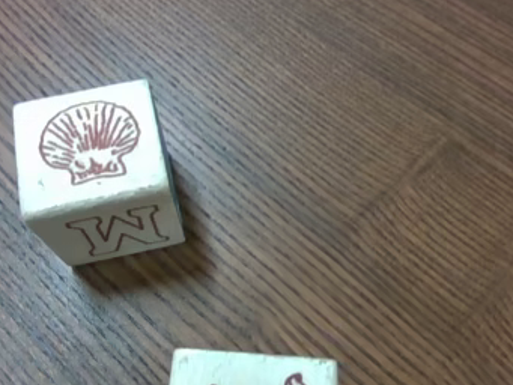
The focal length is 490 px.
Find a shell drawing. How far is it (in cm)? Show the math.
Position in the image: (92, 133)
Endpoints: (41, 152), (139, 131)
Apparent size = √((139 - 41)² + (152 - 131)²) = 100 px
True size ≈ 2.1 cm
Distance = focal length × true size / apparent size = 490 × 2.1 / 100 = 10.3 cm
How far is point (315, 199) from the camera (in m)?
0.13
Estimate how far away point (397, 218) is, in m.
0.13
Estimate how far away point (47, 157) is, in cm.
10.1
